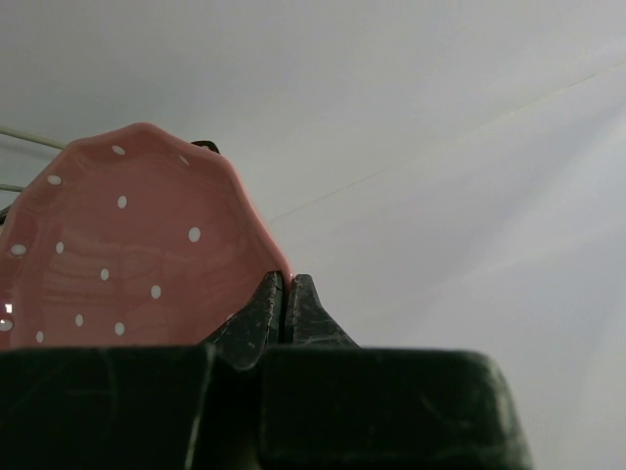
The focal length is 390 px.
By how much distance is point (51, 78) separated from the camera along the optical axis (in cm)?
24.8

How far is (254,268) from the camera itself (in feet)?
0.509

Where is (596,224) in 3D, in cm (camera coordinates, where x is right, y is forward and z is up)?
(49.3, 64.4, 2.4)

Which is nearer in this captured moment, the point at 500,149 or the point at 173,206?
the point at 173,206

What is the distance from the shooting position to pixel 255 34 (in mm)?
278

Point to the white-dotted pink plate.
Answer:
(127, 255)

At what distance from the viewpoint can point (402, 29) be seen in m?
0.341

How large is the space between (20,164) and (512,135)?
0.729m

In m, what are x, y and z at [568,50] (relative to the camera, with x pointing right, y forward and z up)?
(0.370, 0.533, 0.264)

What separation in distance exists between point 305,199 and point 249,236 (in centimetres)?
58.9

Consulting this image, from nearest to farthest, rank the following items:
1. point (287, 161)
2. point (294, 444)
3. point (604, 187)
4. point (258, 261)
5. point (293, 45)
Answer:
point (294, 444)
point (258, 261)
point (293, 45)
point (287, 161)
point (604, 187)

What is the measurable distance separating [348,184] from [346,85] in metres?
0.366

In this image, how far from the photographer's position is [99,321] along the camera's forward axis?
7.05 inches

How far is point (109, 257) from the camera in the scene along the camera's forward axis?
17.9cm

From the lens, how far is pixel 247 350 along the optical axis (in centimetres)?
7.5

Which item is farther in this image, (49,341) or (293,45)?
(293,45)

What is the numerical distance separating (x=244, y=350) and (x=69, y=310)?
14.6 cm

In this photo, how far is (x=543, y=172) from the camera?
0.673 metres
